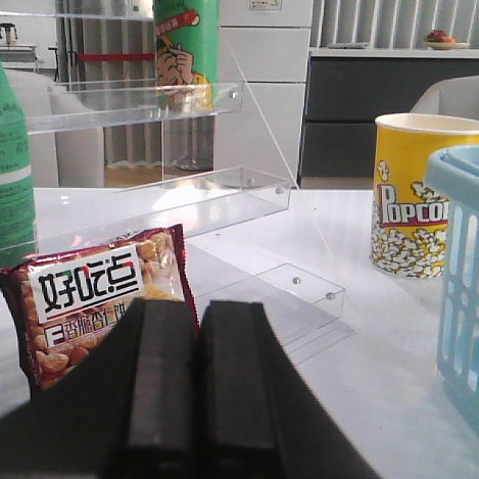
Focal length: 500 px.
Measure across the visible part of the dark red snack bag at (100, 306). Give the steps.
Actual size ≈ 13.2 cm
Edges: (17, 330), (187, 283)
Size in the image = √((187 − 17)² + (330 − 283)²) = 176 px
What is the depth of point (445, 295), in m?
0.393
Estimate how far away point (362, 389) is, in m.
0.410
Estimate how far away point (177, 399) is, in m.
0.080
